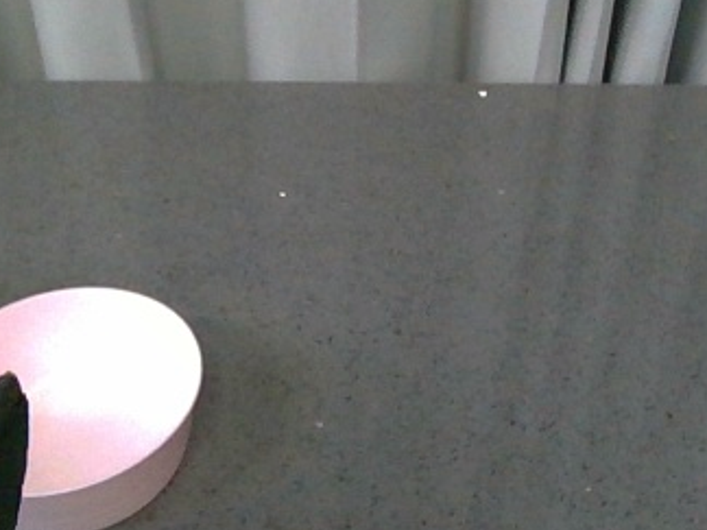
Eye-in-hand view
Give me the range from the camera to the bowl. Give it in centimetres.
around 41.6cm
